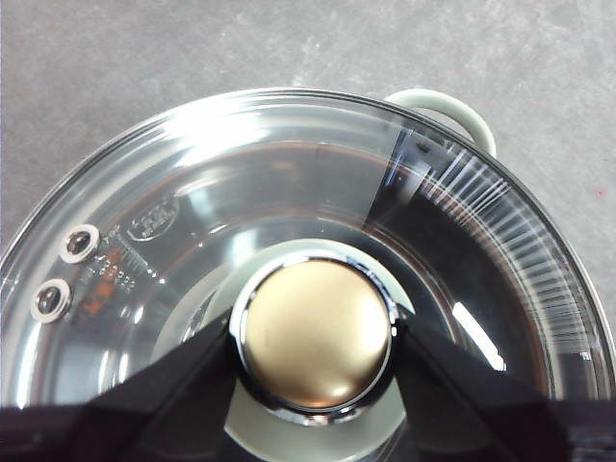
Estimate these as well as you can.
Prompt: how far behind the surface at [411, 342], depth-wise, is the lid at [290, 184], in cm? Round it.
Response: 11 cm

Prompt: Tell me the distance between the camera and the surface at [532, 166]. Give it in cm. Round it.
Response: 37 cm

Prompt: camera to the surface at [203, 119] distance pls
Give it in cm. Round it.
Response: 21 cm

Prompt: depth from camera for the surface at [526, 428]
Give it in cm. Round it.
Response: 6 cm

